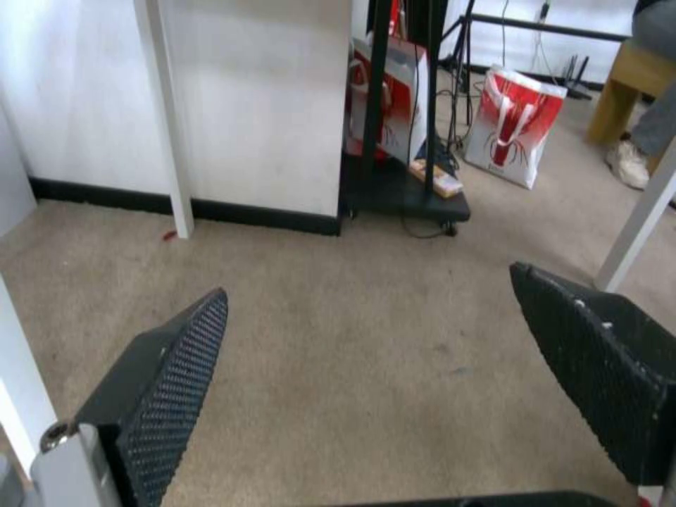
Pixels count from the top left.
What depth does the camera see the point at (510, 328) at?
The depth is 33.8 inches.
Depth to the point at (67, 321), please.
I'd estimate 28.6 inches.
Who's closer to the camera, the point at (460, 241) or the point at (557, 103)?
The point at (460, 241) is nearer the lens.
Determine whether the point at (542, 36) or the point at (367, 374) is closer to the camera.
The point at (367, 374), it seems.
